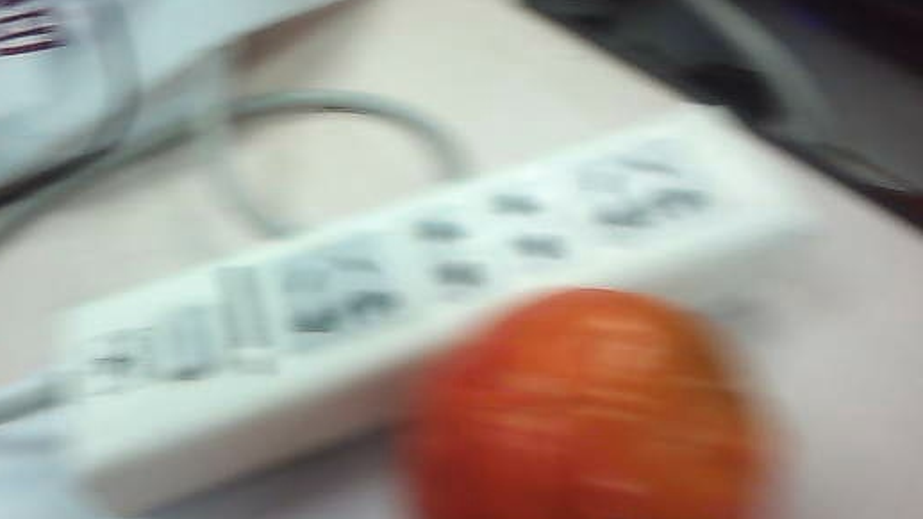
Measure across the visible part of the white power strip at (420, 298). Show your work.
True size ≈ 20.0 cm
Edges: (65, 426), (777, 170)
Size in the image = sqrt((777 - 65)^2 + (426 - 170)^2) = 757 px
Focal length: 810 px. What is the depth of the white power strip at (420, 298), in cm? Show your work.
Depth = focal length * true size / size in the image = 810 * 20.0 / 757 = 21.4 cm
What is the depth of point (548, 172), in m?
0.236
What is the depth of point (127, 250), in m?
0.290
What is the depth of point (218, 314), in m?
0.218
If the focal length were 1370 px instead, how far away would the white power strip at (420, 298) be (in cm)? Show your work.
Depth = focal length * true size / size in the image = 1370 * 20.0 / 757 = 36.2 cm
